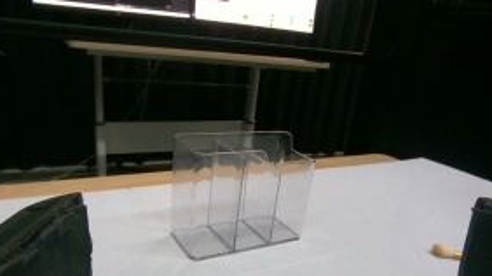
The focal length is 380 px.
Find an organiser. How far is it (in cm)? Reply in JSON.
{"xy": [243, 177], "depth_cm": 33.4}
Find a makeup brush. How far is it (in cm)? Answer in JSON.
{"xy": [440, 250], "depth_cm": 40.1}
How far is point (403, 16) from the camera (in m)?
1.457
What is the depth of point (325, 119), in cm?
281.2
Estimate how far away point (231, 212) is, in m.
0.346
